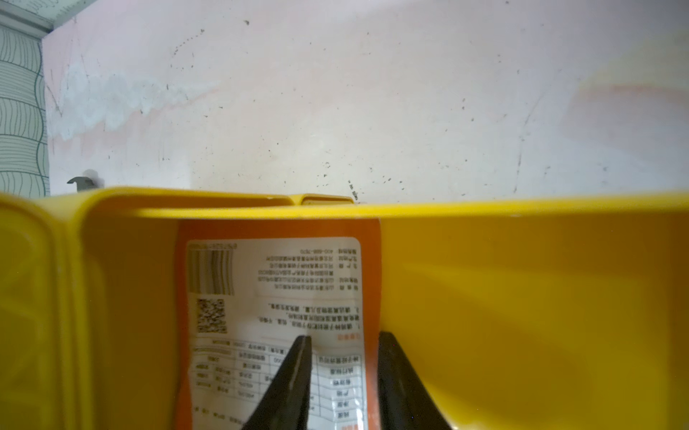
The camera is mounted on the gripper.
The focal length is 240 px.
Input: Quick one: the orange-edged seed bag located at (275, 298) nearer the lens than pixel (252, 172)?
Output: yes
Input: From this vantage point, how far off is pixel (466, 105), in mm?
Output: The camera is 150 mm from pixel (466, 105).
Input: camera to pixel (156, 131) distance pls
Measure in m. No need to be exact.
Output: That's 0.29 m.
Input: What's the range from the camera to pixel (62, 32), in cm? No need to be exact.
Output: It's roughly 39 cm from the lens.
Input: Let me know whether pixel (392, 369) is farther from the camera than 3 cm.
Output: yes
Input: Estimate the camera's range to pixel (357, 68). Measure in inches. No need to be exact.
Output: I'd say 7 in.
